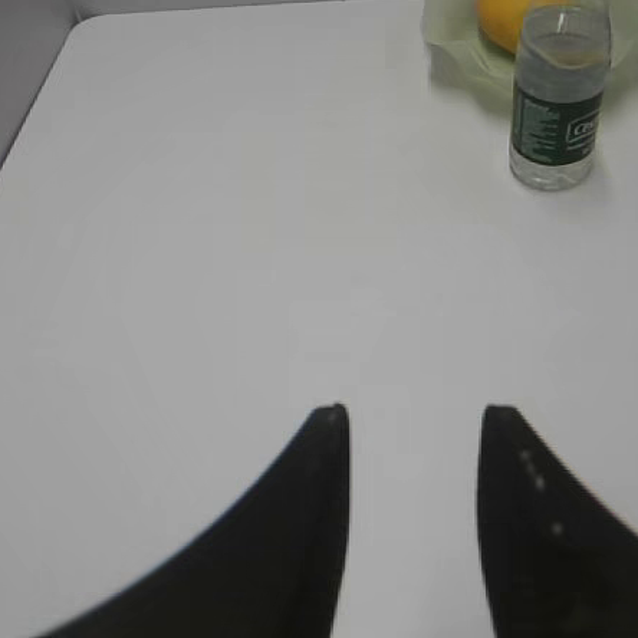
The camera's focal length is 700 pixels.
1. Judged from the camera's view, is the sentence 'the bottle near 563,45 is not on the gripper's right' false or true?
A: true
B: false
B: false
2. If the gripper must move toward the bottle near 563,45, should it shift left or right in the camera image?
A: right
B: left
A: right
